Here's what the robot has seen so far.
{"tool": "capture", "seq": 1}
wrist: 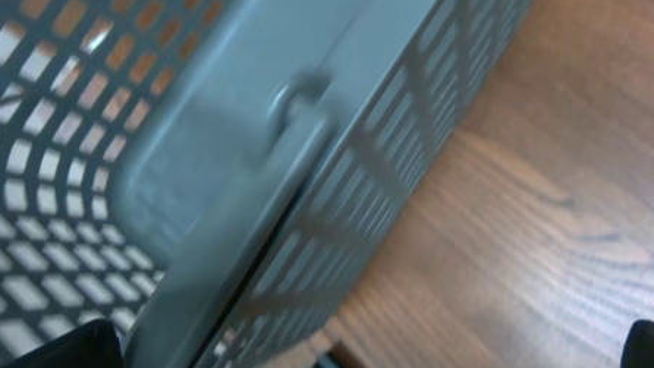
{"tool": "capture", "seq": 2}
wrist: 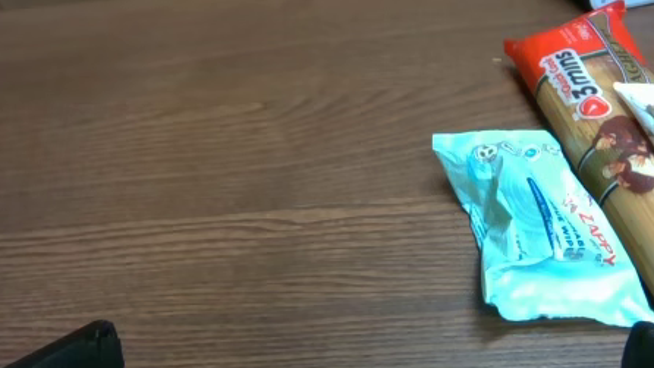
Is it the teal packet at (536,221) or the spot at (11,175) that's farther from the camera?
The spot at (11,175).
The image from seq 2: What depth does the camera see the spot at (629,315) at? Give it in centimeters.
21.9 cm.
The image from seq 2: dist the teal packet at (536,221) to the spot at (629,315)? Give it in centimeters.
6.2 cm.
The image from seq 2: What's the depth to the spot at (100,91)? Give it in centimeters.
45.5 cm.
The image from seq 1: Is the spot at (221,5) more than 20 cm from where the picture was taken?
Yes.
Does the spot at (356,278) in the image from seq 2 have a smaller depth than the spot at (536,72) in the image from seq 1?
Yes.
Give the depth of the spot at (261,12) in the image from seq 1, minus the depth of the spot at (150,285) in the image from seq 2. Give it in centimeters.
13.3 cm.
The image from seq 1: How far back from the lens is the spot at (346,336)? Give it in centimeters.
36.7 cm.
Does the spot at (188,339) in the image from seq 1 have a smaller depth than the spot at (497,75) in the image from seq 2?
Yes.
